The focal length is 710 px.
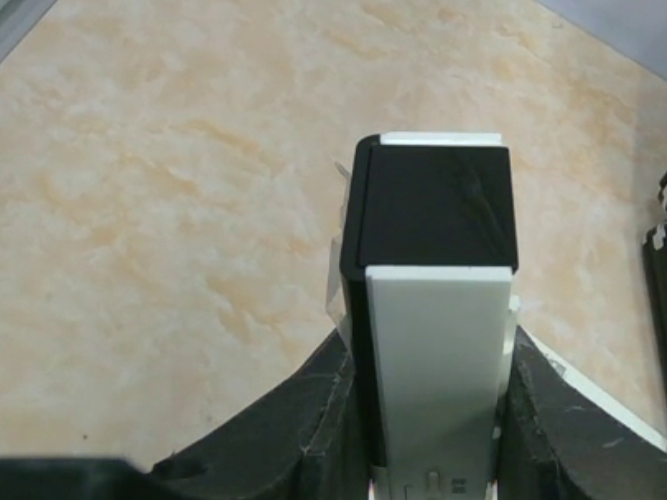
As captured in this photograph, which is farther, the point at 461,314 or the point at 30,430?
the point at 30,430

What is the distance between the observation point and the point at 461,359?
0.099m

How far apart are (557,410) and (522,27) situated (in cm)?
66.0

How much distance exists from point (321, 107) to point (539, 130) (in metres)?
0.206

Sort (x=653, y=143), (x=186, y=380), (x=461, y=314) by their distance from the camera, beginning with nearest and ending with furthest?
(x=461, y=314), (x=186, y=380), (x=653, y=143)

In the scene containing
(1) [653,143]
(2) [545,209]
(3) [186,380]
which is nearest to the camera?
(3) [186,380]

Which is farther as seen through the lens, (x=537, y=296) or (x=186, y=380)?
(x=537, y=296)

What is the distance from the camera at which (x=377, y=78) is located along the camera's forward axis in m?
0.598

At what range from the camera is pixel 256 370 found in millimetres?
463

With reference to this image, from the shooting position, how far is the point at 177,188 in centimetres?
50.0

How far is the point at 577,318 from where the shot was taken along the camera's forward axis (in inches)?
21.87

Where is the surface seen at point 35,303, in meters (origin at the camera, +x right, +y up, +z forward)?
(-0.172, -0.031, 0.443)

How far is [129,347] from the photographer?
0.447 metres

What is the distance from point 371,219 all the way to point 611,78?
68.8cm

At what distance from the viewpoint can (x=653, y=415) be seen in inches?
21.14

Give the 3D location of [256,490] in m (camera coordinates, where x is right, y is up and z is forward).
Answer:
(-0.007, -0.021, 0.064)

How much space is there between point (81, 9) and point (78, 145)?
0.116m

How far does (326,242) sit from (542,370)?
16.18 inches

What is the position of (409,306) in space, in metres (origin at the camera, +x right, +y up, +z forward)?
(0.010, -0.007, 0.092)

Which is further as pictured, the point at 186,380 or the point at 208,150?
the point at 208,150

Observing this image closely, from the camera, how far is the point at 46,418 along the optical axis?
41.8 centimetres

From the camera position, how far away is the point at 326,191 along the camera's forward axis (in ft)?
1.756

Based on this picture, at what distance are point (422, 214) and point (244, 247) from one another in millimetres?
408
